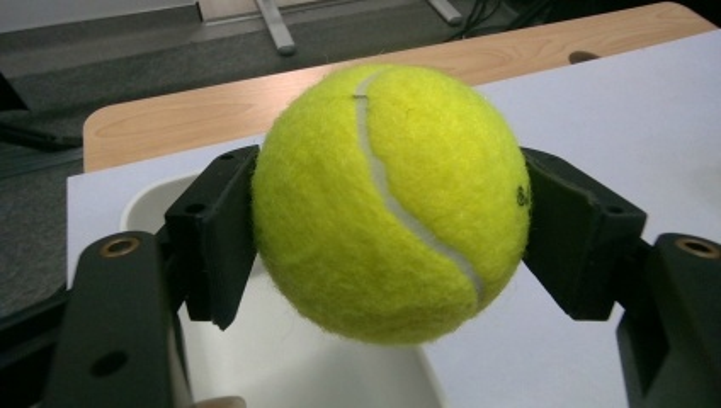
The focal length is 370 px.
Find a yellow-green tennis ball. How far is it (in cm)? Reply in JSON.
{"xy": [391, 187], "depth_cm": 7.3}
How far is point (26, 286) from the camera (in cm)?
91.3
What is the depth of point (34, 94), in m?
1.287
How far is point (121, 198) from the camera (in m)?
0.272
